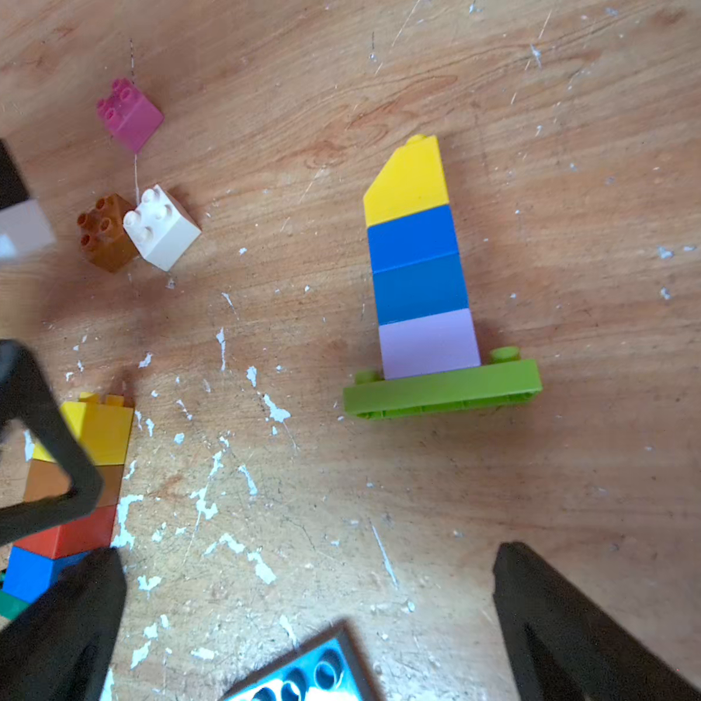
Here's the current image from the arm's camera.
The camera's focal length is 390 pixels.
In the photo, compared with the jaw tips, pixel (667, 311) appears higher.
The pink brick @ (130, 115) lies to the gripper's left.
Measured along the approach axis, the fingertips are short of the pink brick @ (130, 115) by 22.9 centimeters.
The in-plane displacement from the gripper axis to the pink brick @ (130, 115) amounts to 11.9 centimeters to the left and 9.6 centimeters up.
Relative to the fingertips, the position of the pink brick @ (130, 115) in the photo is higher.
